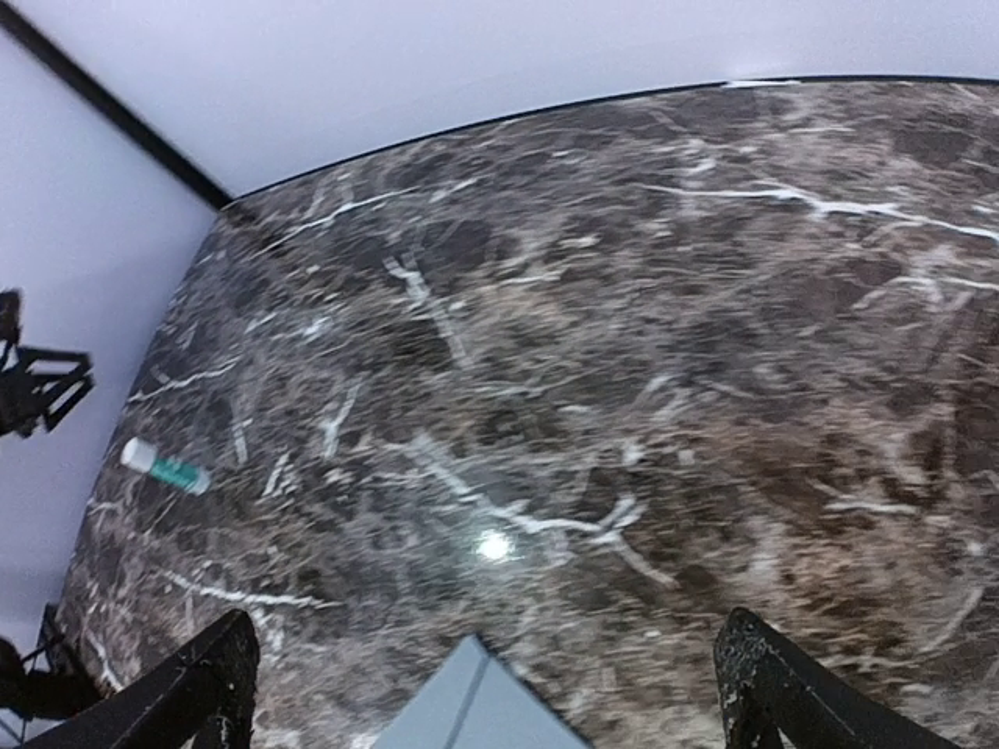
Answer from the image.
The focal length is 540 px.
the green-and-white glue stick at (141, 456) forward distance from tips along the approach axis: 27.3 centimeters
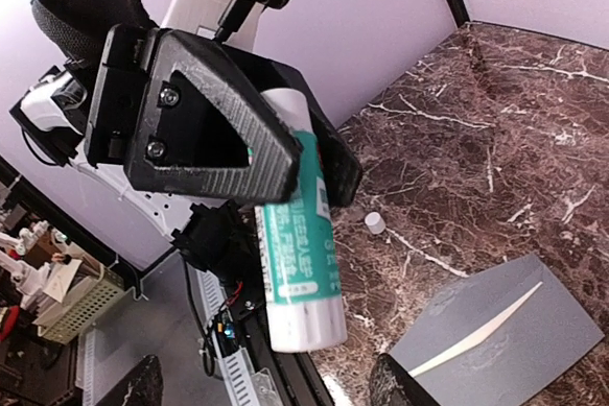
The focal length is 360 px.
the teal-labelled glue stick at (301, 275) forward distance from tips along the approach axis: 1.6 centimeters
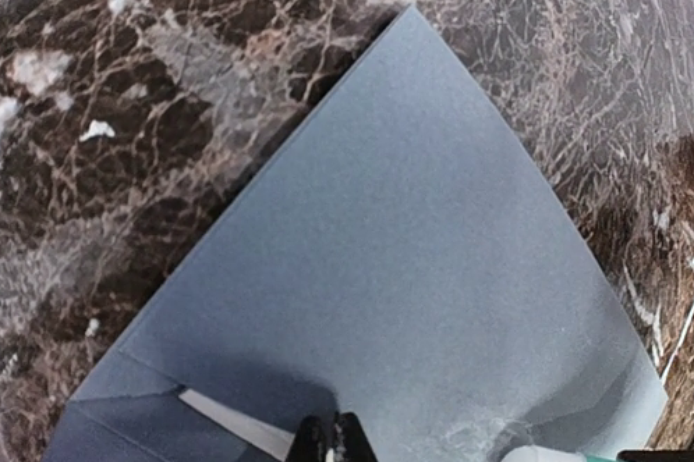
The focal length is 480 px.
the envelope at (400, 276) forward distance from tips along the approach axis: 2.3 centimeters
